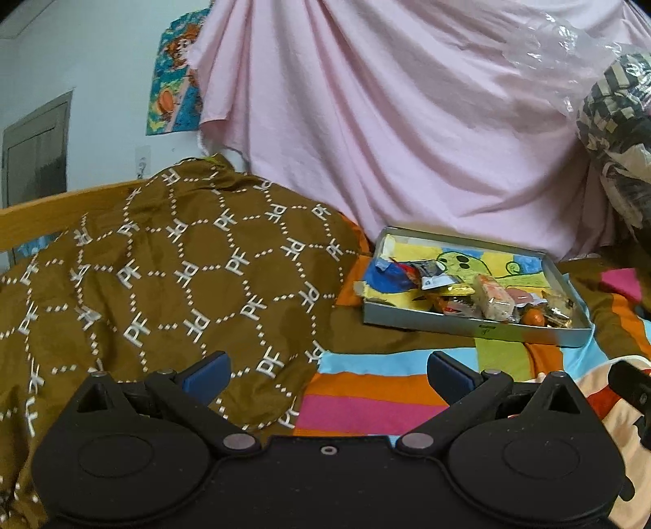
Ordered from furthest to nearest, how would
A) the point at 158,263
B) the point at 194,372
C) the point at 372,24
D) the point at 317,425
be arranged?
the point at 372,24 → the point at 158,263 → the point at 317,425 → the point at 194,372

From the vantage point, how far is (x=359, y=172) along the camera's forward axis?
21.60 inches

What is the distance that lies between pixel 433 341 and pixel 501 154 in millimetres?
425

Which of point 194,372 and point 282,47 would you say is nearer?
point 194,372

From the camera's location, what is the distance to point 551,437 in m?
0.05

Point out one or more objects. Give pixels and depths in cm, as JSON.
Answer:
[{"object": "shallow grey tin tray", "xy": [480, 328], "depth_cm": 35.8}, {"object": "brown patterned quilt", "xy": [163, 285], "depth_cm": 33.6}, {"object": "pale wafer bar", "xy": [494, 301], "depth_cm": 34.0}]

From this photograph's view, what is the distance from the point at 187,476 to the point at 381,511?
3.6 cm

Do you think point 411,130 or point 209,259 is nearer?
point 209,259

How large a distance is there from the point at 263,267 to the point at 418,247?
326mm

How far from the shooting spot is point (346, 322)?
420mm

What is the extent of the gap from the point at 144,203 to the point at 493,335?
20.51 inches

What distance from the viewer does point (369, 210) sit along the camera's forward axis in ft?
1.86

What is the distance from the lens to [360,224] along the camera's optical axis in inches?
22.47

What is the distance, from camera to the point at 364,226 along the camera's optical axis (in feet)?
1.87

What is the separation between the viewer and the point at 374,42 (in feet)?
1.56

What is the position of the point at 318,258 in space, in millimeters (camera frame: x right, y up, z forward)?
(-14, 30, 415)

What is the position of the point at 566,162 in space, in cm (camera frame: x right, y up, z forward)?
(52.5, 26.0, 48.1)

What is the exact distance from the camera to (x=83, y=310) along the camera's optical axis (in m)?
0.23
